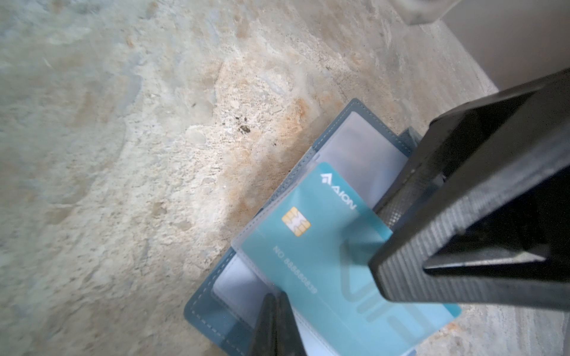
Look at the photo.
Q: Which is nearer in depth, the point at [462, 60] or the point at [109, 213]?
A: The point at [109, 213], it seems.
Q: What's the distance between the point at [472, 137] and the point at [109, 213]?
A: Roughly 16.2 cm.
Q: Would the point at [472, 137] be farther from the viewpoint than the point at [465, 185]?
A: yes
